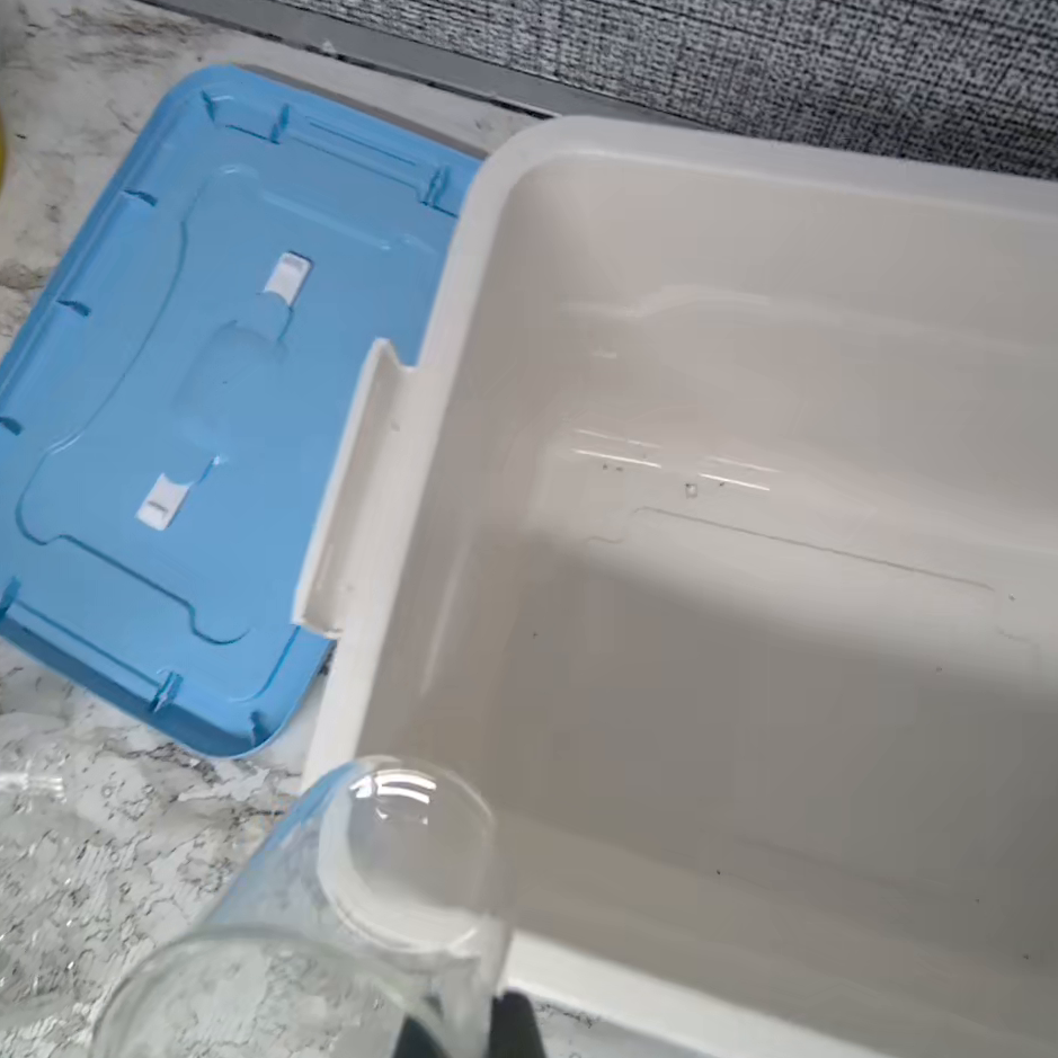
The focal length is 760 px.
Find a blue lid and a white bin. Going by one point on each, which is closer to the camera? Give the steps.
Blue lid: at (116, 509), depth ≈ 41.4 cm
White bin: at (943, 556), depth ≈ 35.9 cm
Compare the depths: 35.9 < 41.4
Answer: white bin
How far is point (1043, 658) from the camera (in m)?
0.34
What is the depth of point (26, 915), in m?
0.38
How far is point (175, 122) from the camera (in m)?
0.46
